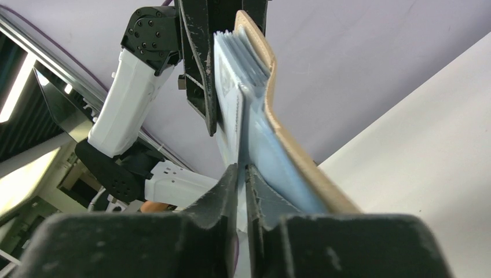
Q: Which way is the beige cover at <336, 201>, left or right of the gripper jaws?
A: right
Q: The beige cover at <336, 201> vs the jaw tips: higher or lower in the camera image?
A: lower
